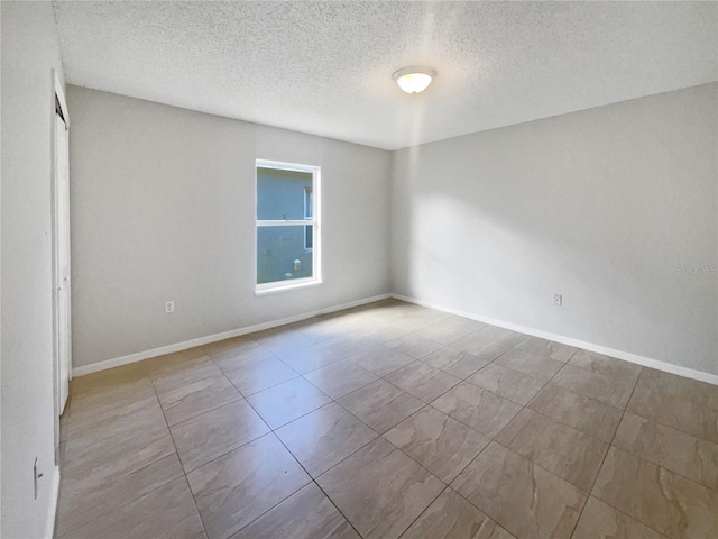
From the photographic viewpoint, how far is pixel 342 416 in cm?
217

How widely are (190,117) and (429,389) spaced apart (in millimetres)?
3436

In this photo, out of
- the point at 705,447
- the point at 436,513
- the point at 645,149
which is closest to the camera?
the point at 436,513

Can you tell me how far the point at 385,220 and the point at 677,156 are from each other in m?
3.44

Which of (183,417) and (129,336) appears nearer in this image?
(183,417)

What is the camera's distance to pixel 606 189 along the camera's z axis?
3053mm

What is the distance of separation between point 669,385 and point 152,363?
4529 mm

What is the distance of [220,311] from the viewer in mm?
3527

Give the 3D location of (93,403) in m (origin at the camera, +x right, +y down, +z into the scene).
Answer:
(-1.95, 0.99, 2.31)

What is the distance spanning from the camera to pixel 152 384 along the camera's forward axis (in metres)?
2.58

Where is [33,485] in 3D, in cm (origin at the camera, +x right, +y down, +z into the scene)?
(-116, 77, 112)

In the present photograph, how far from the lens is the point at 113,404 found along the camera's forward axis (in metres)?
2.29

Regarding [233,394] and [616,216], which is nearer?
[233,394]

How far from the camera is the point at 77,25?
186cm

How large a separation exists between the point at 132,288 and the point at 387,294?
3656 mm

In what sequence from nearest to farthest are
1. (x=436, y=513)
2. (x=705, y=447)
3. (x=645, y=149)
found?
(x=436, y=513)
(x=705, y=447)
(x=645, y=149)

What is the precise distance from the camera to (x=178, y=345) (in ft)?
10.6

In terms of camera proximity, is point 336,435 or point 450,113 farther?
point 450,113

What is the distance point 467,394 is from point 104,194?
3495mm

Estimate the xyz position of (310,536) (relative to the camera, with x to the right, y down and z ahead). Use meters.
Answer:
(-0.21, 1.15, 1.35)

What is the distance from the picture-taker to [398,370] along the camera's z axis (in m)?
2.85

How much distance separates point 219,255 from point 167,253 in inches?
19.7

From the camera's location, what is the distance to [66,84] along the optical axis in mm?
2555
